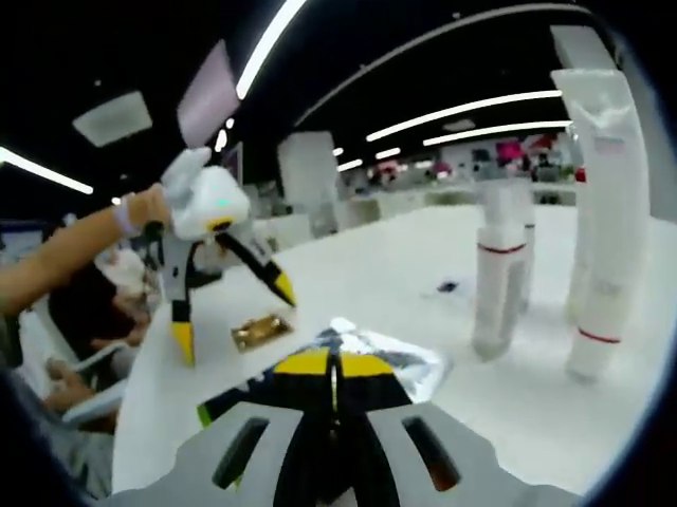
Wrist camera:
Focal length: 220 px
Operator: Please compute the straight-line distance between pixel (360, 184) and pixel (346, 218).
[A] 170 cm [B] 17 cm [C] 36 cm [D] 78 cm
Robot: A
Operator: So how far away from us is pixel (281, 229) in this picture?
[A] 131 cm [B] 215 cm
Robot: B
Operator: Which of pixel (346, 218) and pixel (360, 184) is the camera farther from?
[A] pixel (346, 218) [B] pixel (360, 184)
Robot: B
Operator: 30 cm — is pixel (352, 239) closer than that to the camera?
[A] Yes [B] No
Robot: B
